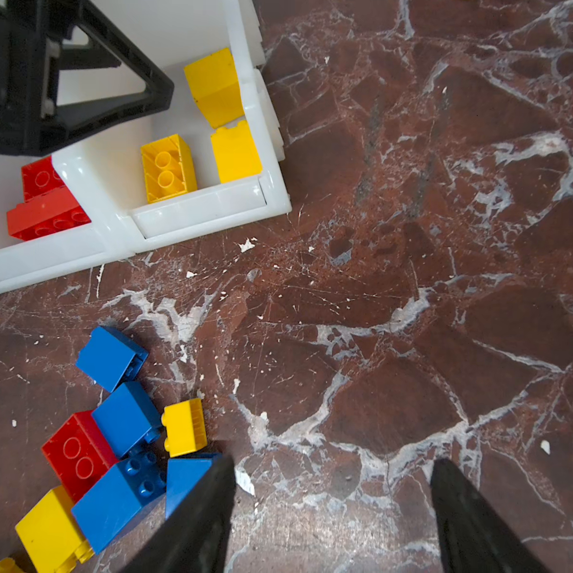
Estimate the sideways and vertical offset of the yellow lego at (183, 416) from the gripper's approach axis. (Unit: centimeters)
9.8 cm left / 8.7 cm down
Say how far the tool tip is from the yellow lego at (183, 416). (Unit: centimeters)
16.6 cm
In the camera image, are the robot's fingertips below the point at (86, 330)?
yes
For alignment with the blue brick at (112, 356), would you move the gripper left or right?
left
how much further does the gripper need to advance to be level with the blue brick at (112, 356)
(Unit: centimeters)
13.1 cm
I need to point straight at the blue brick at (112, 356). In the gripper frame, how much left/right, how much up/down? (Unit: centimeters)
15.6 cm left / 6.2 cm down
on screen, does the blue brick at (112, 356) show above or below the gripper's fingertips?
above
